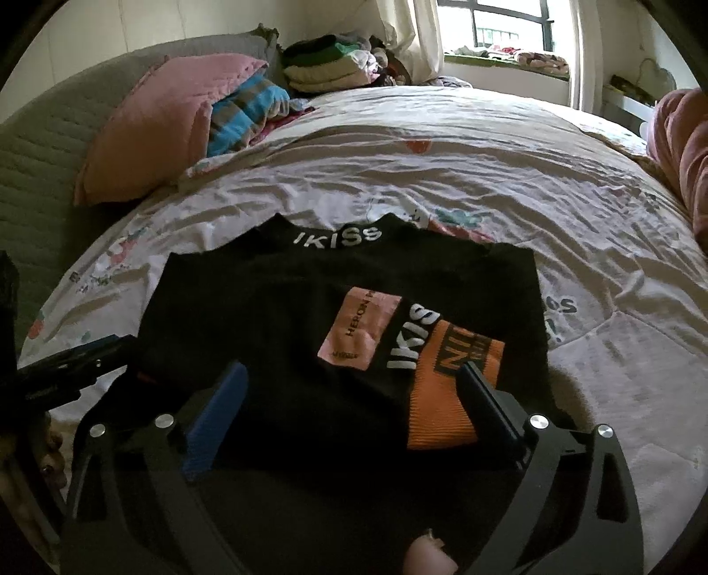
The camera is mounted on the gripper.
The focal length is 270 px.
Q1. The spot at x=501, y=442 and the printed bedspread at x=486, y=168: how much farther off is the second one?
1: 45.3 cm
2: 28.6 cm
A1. 2

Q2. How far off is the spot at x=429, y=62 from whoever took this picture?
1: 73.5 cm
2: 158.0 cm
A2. 2

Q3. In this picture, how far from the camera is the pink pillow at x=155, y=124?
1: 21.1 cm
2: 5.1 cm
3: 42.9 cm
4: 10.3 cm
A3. 3

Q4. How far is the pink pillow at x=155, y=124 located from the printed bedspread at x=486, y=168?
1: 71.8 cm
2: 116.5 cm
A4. 1

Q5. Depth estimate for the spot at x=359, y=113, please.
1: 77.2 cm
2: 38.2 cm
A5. 1

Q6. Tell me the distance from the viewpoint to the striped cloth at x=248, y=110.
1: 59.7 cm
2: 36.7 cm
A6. 1

